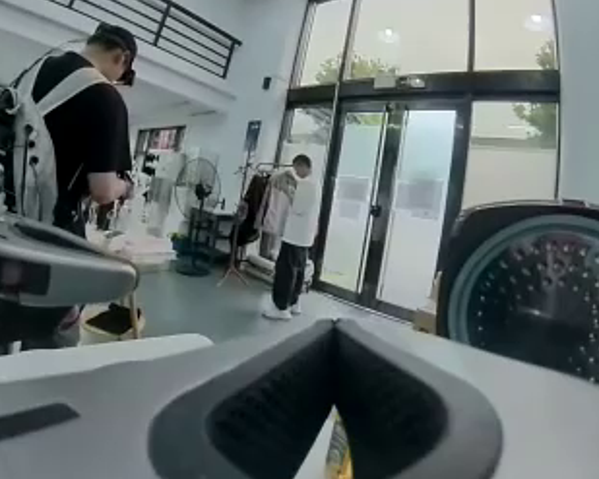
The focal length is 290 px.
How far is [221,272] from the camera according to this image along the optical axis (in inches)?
154.59

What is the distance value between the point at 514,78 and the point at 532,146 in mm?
705

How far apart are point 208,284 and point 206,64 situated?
10.993ft

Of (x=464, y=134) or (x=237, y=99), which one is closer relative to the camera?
(x=464, y=134)

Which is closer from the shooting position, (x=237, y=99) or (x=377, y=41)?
(x=377, y=41)

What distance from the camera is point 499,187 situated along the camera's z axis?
2.35 m

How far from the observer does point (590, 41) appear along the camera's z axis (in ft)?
4.72

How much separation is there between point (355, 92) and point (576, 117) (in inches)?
95.70

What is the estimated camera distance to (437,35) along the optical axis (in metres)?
2.56

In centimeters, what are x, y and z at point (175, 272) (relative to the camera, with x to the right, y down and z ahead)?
(-152.2, 43.2, 359.4)

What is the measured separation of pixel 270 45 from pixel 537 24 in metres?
3.65

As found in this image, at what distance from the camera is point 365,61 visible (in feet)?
10.46

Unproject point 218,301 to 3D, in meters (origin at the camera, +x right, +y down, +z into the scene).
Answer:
(-0.816, 0.631, 2.983)

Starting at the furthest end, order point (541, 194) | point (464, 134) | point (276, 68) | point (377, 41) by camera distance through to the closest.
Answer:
point (276, 68), point (377, 41), point (464, 134), point (541, 194)

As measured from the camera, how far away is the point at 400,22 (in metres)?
2.85

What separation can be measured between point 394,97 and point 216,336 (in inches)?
118.35

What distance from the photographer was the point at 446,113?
2.62 meters

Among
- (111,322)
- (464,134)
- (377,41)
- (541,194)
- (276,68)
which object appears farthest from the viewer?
(276,68)

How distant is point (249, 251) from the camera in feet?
13.95

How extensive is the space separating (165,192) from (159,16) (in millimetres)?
2717

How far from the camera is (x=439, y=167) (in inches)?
106.85

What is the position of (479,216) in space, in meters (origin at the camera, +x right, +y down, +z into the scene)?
(0.198, -0.020, 0.288)

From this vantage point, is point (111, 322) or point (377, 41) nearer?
point (111, 322)
